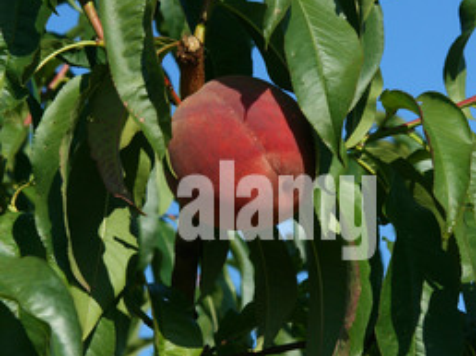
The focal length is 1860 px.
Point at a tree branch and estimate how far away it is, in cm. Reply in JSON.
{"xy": [460, 104], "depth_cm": 98.5}
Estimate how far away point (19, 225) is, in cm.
90.0
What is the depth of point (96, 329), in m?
0.90
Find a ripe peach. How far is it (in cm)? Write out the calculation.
Position in the image: (244, 142)
Edge pixels: (192, 94), (297, 198)
Size in the image = √((297 - 192)² + (198 - 94)²) = 148 px
True size ≈ 6.9 cm
Depth = focal length · true size / size in the image = 1860 · 6.9 / 148 = 86.7 cm
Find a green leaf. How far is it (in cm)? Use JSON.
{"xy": [419, 320], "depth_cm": 88.5}
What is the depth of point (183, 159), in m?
0.88
